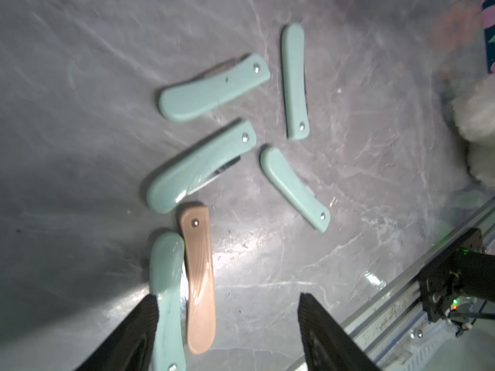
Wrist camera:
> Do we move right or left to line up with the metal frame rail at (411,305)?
Right.
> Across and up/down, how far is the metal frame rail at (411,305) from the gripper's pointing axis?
24.2 cm to the right / 17.1 cm down.
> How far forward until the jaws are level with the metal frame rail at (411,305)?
11.9 cm.
